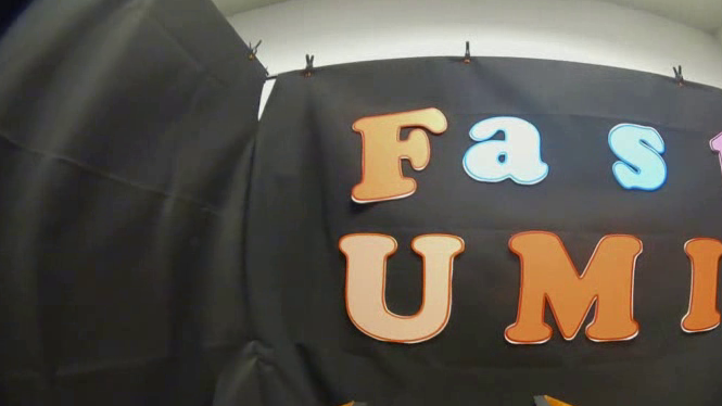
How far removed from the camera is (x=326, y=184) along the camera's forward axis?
1077mm

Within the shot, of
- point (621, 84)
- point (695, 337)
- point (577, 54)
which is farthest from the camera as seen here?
point (577, 54)

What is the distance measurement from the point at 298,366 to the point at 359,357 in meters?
0.201

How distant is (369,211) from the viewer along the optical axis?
99.1cm

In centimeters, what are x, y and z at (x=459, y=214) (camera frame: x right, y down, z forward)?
(26.1, 3.2, 89.6)

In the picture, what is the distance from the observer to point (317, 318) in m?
0.940

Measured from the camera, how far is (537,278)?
758 millimetres

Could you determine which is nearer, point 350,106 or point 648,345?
point 648,345

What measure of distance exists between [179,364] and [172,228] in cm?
34.0

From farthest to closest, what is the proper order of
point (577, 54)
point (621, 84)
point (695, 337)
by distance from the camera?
1. point (577, 54)
2. point (621, 84)
3. point (695, 337)

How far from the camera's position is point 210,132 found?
89.6 cm

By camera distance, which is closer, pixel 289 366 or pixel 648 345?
pixel 648 345

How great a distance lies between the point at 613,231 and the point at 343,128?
90.5cm

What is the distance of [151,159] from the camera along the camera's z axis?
2.208 ft

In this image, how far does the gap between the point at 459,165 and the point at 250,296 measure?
738 mm

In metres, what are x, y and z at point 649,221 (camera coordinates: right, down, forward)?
(0.771, 0.030, 0.701)

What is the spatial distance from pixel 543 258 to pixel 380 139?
633mm

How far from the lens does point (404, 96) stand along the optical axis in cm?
114.3

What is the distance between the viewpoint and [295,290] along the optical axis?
979 mm

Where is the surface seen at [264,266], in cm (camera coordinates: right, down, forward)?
(-29.3, 20.2, 99.0)

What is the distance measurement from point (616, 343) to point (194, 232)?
3.632ft

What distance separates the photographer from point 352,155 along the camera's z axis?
108.8 cm
